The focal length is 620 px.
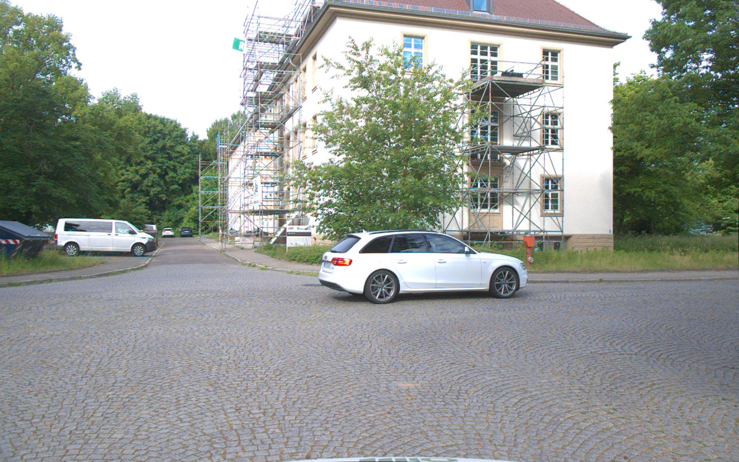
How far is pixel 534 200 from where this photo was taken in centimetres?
3500

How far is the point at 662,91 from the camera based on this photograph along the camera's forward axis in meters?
23.6

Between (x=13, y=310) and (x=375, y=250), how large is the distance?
668 cm

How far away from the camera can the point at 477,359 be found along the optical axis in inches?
287

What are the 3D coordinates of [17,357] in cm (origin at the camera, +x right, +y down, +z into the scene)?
(-416, 144, 721)

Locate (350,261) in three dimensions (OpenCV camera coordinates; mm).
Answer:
(-501, 643, 12291)

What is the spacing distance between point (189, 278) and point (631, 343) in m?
13.2

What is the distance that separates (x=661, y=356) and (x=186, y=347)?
5.93 metres

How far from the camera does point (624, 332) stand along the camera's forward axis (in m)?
9.19

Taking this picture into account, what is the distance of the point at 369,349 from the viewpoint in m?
7.72

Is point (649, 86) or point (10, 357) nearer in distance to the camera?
point (10, 357)

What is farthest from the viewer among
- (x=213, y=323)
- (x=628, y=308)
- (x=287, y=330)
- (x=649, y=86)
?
(x=649, y=86)

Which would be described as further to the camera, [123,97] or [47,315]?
[123,97]

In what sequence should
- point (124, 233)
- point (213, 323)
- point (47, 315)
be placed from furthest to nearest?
point (124, 233) > point (47, 315) > point (213, 323)

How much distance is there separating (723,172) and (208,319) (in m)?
27.3

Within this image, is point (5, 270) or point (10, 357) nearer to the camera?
point (10, 357)

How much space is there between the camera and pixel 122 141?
65.4 m

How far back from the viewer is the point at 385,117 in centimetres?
2663

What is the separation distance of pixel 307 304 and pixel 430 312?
2.48 meters

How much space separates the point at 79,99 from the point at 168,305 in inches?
2034

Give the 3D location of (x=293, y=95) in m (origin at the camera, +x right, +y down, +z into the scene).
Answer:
(-5.72, -8.73, 43.26)

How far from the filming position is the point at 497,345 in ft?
26.7

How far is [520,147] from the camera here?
3141 centimetres
